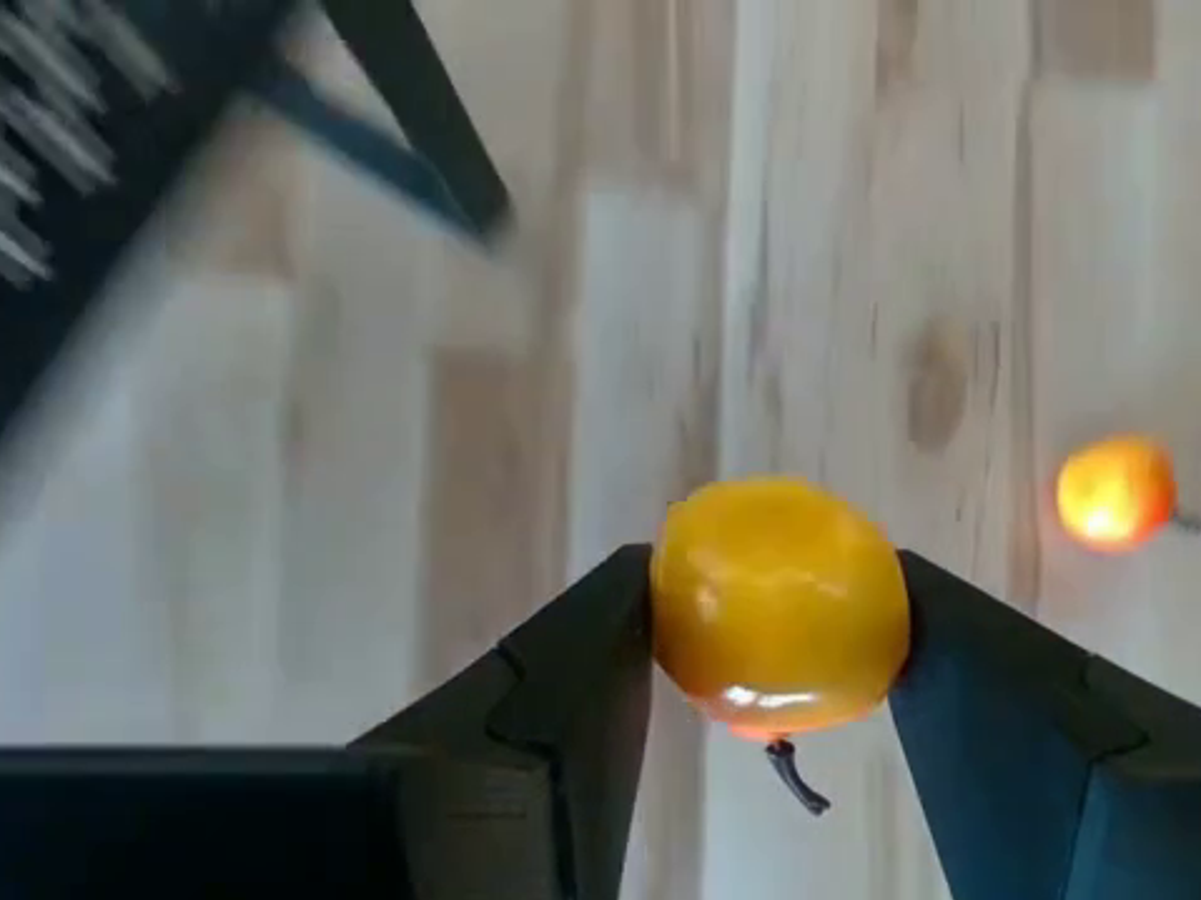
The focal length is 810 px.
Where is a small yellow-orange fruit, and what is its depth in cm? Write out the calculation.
Location: (778, 602)
Edge pixels: (651, 561), (888, 688)
Span in pixels = √((888 − 651)² + (688 − 561)²) = 269 px
Real span ≈ 3.1 cm
Distance from the camera = focal length × real span / span in pixels = 810 × 3.1 / 269 = 9.3 cm
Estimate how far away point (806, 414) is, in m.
0.246
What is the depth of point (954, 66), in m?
0.252
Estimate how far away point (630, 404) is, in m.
0.245
